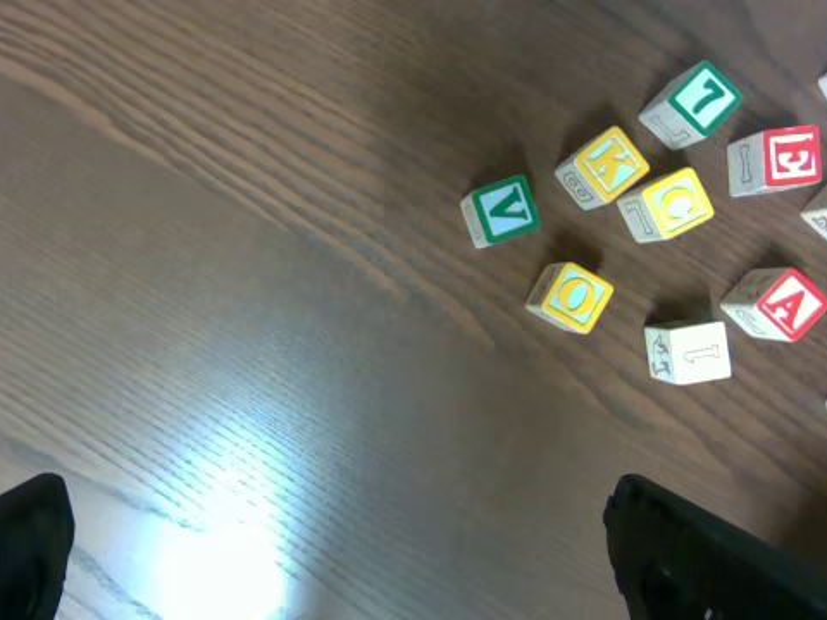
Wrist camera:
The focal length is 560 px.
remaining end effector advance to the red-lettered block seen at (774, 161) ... 23 centimetres
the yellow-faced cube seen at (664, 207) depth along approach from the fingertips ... 22 centimetres
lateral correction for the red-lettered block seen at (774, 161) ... right
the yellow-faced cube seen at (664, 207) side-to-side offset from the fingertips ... right 18 centimetres
